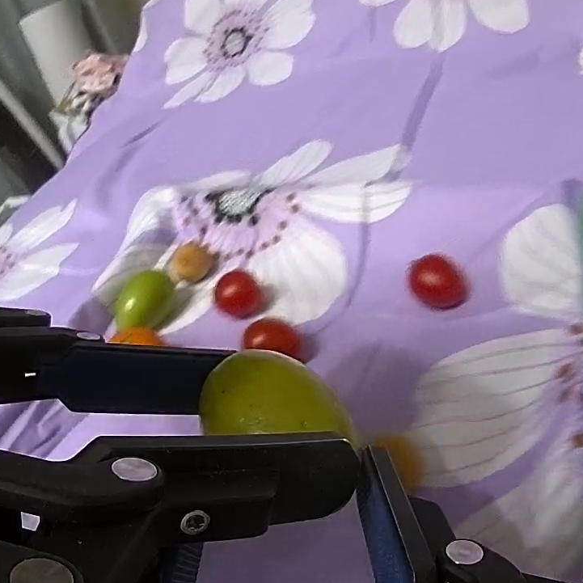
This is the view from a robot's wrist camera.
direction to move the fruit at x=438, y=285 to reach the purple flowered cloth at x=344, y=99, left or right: left
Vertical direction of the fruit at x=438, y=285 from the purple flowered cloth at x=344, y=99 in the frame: down
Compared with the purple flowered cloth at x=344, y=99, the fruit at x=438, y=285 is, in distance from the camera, closer.
